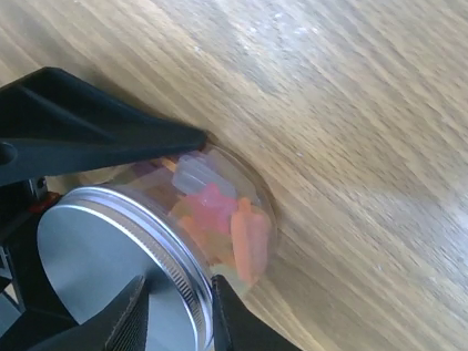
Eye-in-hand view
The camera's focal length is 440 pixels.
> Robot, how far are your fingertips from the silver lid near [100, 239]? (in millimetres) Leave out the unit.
32
